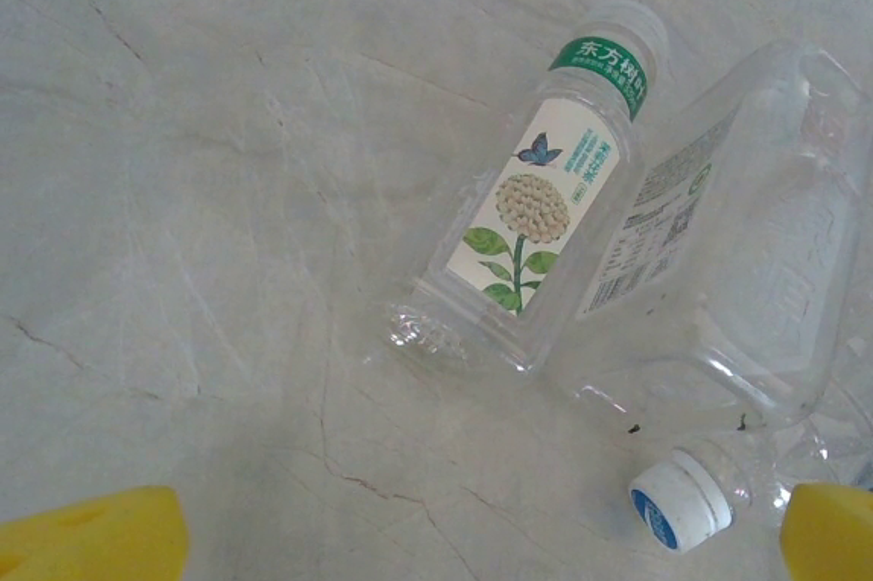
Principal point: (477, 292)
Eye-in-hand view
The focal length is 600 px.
Q1. how far away is the flower-labelled bottle from the gripper's fingertips in x, y and z? use mm and camera axes x right, y down, z forward, measuring from the fingertips.
A1. (2, -37, 77)

Q2. Relative to the camera, what is the 3D location of the white butterfly label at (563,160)? Give three values in mm along the axes x right, y down, z forward.
A2. (27, -42, 189)

